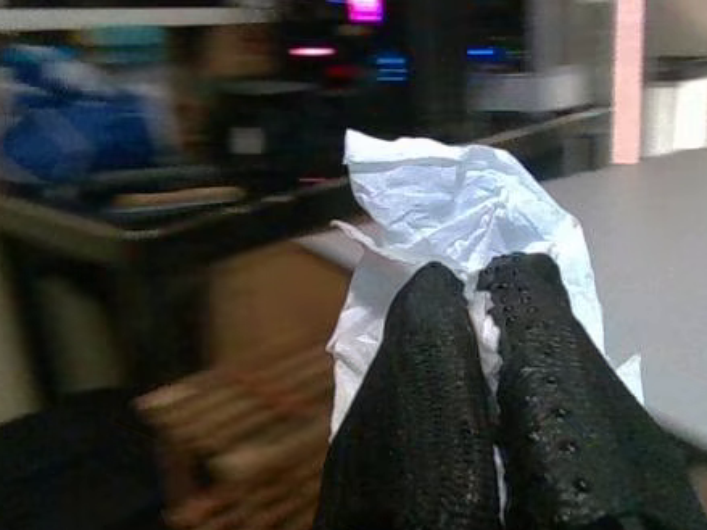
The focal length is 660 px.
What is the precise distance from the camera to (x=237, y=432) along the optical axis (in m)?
0.808

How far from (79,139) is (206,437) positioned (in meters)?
0.507

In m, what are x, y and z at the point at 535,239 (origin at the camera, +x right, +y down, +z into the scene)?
(0.029, -0.004, 0.103)

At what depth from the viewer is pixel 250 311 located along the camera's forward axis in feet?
3.117

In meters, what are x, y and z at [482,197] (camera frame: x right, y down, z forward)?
(0.022, -0.011, 0.108)

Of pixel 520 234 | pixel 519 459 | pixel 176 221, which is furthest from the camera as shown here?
pixel 176 221

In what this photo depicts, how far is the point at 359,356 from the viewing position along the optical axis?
0.380ft

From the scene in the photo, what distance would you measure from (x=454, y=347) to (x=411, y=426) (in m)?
0.012

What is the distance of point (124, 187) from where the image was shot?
0.984 metres

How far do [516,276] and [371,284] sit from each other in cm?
3.5

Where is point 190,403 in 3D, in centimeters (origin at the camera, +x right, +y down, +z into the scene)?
(-20.5, 17.5, 86.2)

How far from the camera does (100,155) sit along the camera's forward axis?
103.3 centimetres

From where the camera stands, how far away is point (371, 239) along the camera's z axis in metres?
0.116

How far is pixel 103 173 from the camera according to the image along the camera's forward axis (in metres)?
1.013

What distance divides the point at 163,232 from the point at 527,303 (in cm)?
82.4

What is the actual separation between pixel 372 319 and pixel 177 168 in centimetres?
92.9

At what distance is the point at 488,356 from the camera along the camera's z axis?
0.074 meters

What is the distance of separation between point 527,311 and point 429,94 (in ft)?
3.295

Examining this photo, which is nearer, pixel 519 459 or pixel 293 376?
pixel 519 459

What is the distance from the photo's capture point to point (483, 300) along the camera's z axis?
3.35 inches

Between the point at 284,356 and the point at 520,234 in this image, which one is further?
the point at 284,356

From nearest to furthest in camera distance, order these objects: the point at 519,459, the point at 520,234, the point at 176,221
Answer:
the point at 519,459
the point at 520,234
the point at 176,221
